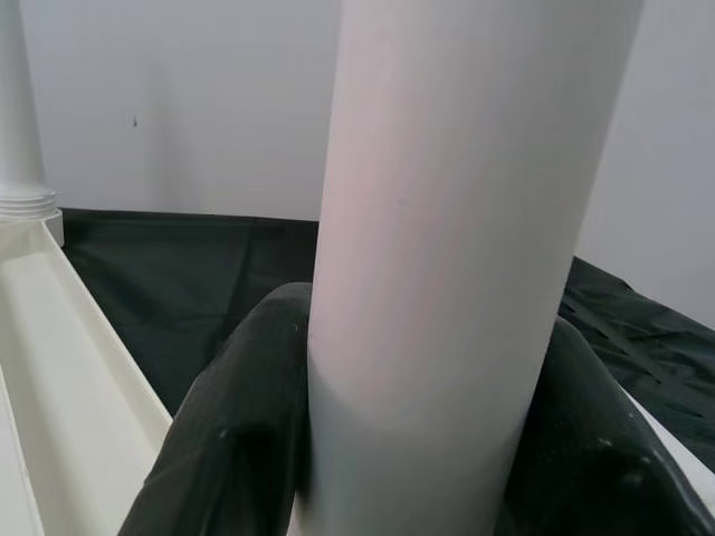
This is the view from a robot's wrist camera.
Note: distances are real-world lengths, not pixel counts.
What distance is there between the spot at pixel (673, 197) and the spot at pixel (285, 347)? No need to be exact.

37 inches

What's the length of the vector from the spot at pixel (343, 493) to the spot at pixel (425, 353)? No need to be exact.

1 inch

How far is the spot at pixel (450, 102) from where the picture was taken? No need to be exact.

2 inches

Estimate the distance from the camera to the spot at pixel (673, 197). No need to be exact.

31 inches

